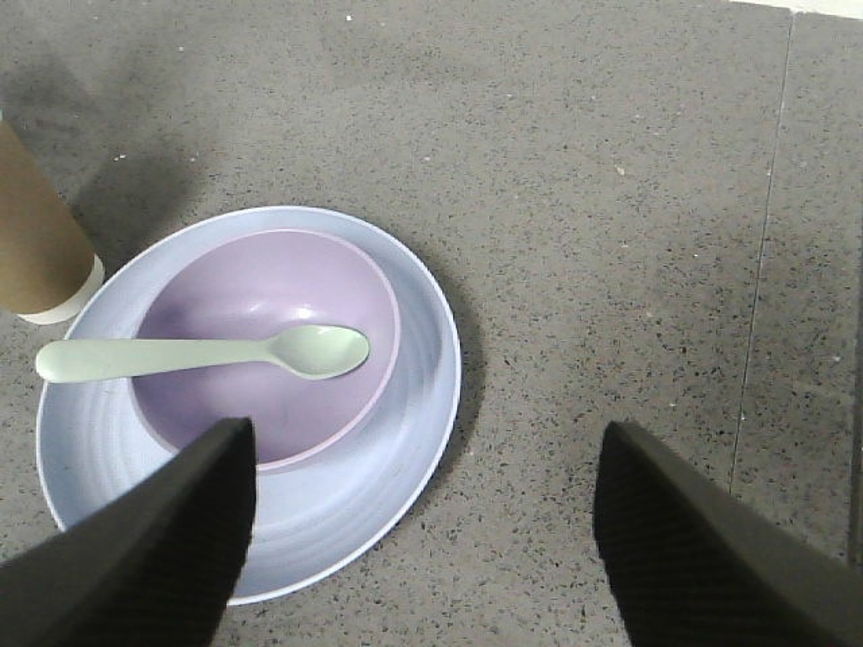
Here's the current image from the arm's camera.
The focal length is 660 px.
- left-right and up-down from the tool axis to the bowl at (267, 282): left 9.2 centimeters; down 5.7 centimeters
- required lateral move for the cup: left
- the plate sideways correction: left 5.1 centimeters
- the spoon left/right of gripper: left
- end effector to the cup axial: 27.6 centimeters
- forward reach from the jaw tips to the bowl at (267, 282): 26.5 centimeters
